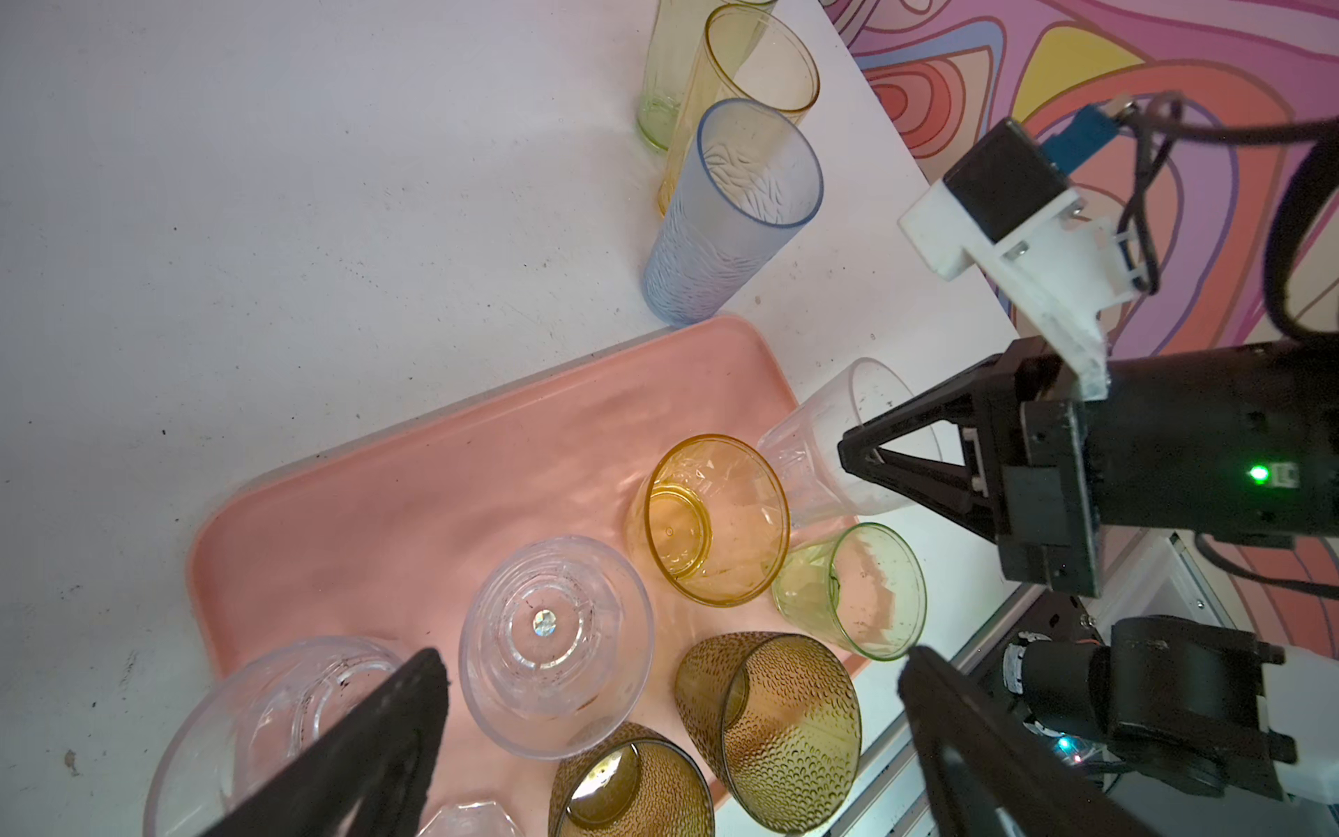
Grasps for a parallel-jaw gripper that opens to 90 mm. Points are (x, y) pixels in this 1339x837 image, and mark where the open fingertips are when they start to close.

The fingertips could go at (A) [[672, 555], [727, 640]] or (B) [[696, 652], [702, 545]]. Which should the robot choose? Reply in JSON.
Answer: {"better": "B", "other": "slips"}

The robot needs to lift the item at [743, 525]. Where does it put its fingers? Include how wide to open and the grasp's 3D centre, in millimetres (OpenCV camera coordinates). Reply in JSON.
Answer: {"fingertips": [[647, 468], [688, 606]], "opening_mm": 90, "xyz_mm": [-3, 80, 320]}

